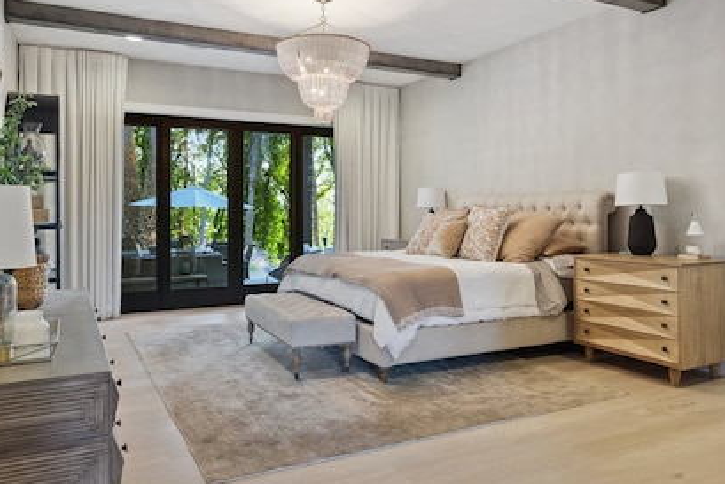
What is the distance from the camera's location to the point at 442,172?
267 inches

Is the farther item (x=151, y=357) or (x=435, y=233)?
(x=435, y=233)

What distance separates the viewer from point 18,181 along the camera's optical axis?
7.46ft

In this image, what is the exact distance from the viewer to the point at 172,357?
4370mm

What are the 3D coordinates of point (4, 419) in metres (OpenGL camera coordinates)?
(-0.73, -0.36, -1.19)

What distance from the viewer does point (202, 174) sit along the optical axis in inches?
270

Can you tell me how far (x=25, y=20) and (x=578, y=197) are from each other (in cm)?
446

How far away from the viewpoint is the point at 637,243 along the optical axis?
13.3ft

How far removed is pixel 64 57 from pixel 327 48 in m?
3.10

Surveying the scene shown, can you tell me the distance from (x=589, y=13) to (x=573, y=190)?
4.59ft

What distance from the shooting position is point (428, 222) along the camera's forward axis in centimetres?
569

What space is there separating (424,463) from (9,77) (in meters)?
4.55

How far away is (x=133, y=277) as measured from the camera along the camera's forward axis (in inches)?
256

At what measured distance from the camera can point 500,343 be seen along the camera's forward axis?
4.14 meters

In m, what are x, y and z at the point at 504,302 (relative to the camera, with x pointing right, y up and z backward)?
(1.00, -0.43, -4.14)

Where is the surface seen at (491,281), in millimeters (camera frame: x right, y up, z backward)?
(905, -276, -4119)

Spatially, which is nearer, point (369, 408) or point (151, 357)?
point (369, 408)

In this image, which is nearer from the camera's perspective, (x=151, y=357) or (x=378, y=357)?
(x=378, y=357)

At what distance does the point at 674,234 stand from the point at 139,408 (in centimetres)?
369

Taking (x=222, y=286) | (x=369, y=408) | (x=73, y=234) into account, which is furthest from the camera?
(x=222, y=286)

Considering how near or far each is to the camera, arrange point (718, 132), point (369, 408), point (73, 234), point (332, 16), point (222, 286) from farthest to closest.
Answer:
point (222, 286) > point (73, 234) > point (332, 16) > point (718, 132) > point (369, 408)

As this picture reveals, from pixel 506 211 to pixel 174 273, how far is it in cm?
384

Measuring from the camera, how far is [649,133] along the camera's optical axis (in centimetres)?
433
